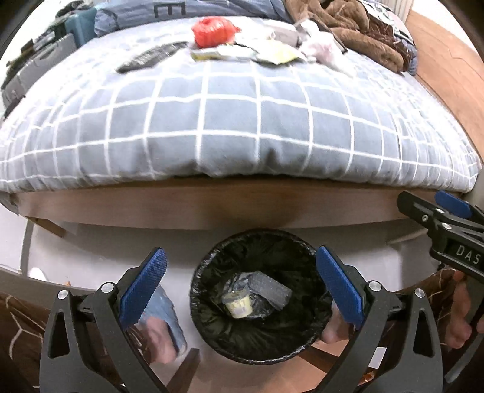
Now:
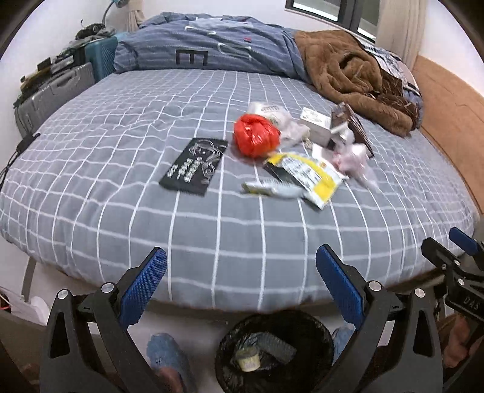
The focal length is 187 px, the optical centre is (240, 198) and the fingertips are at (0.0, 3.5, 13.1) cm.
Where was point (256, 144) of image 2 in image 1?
[210, 31]
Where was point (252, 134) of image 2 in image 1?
[206, 26]
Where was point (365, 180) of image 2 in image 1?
[337, 65]
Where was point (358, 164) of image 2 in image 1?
[326, 49]
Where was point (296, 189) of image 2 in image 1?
[248, 51]
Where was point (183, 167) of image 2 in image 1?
[140, 58]
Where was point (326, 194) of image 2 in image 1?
[284, 57]
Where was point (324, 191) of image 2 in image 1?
[281, 56]
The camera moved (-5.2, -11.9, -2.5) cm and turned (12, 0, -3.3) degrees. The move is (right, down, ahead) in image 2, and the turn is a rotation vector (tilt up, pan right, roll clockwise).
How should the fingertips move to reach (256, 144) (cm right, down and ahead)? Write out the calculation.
Same point in image 1: (210, 31)
Lens distortion: too large to triangulate
Estimated depth ≈ 24.9 cm
Right of the camera ≈ 2.2 cm
Down from the camera ≈ -7.5 cm
Offset = (right, down, depth) - fingertips = (2.2, -7.5, 24.9) - (0.0, 3.5, 13.1) = (2.2, -11.0, 11.8) cm
If I closed now, would that point be between the fingertips? no
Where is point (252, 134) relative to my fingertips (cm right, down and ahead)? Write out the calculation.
Same point in image 1: (206, 26)
Lens distortion: too large to triangulate
Estimated depth ≈ 25.1 cm
Right of the camera ≈ 1.6 cm
Down from the camera ≈ -9.0 cm
Offset = (right, down, depth) - fingertips = (1.6, -9.0, 25.1) - (0.0, 3.5, 13.1) = (1.6, -12.5, 12.0) cm
If I closed now, would that point be between the fingertips? no
